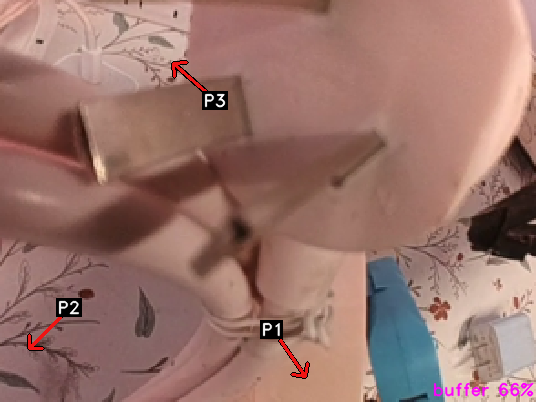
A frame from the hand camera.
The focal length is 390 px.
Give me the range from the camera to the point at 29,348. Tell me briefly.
Looks like 0.165 m.
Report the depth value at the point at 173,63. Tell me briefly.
Looks like 0.266 m.
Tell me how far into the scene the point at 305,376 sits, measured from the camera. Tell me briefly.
Roughly 0.071 m.
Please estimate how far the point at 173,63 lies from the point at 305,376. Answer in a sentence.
I get 0.249 m.
